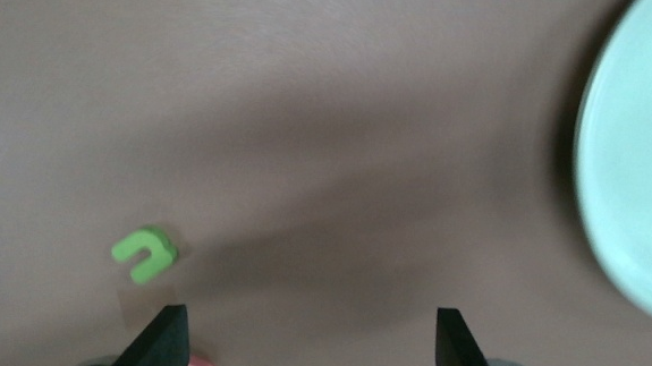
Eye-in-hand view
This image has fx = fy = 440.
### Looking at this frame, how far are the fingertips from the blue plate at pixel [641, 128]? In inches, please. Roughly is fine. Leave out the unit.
7

